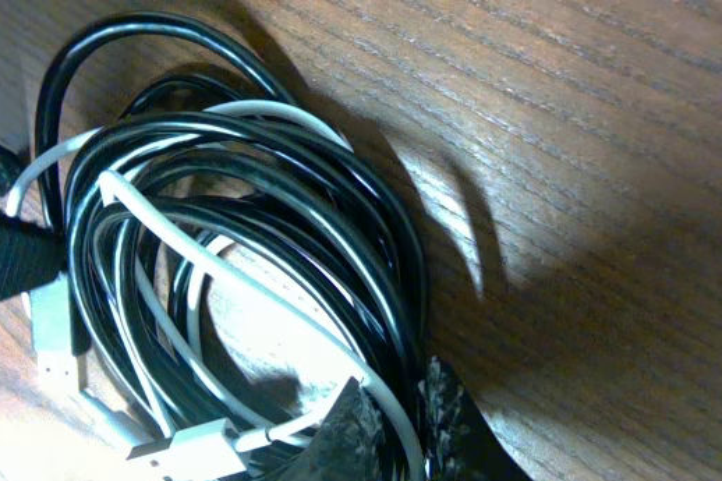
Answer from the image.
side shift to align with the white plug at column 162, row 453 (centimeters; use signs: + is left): 5.4
